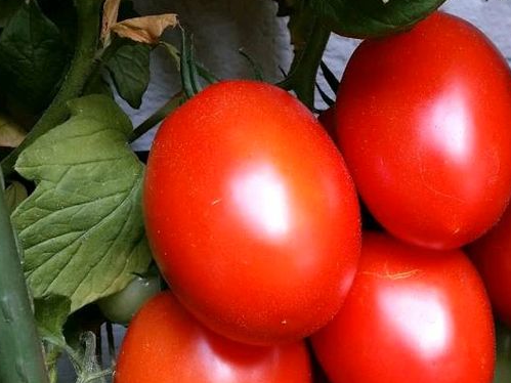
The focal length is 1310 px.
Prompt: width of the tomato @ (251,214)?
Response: Approximately 5.2 cm

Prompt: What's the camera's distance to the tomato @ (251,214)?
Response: Approximately 31.6 cm

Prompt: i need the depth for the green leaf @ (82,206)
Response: Approximately 34.5 cm

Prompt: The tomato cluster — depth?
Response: Approximately 32.6 cm

